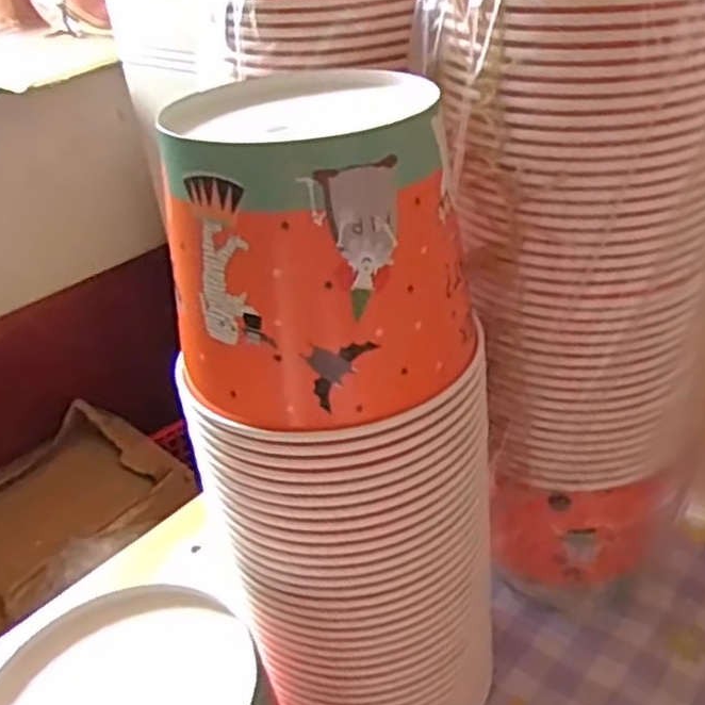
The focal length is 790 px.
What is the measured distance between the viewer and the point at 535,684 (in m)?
0.540

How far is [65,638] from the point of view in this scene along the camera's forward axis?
1.390 feet

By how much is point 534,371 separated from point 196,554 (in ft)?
1.172

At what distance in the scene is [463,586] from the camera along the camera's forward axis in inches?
19.58

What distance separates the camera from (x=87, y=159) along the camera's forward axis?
121.1 centimetres

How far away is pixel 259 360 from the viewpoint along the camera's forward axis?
361 millimetres

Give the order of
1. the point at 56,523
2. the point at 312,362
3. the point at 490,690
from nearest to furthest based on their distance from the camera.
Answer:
1. the point at 312,362
2. the point at 490,690
3. the point at 56,523

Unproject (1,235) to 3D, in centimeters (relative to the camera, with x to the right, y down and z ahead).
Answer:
(-49.5, -16.7, 115.0)

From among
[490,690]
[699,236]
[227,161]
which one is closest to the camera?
[227,161]

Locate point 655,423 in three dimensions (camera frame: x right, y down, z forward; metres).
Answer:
(0.192, 0.045, 0.493)

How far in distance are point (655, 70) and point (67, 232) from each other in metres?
1.100

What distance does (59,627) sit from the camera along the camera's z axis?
0.425m

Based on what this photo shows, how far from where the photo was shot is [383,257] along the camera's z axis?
344mm

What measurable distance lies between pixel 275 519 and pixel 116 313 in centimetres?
77.5

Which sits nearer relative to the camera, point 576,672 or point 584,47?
point 584,47

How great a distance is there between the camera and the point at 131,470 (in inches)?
43.94

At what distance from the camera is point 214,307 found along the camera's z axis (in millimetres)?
360

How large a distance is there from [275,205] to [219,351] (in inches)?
3.19

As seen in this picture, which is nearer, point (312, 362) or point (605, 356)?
point (312, 362)

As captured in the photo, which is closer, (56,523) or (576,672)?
(576,672)

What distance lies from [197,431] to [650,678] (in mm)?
347

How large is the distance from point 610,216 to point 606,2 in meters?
0.103

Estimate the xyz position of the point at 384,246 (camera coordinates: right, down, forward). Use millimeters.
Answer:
(14, -46, 343)
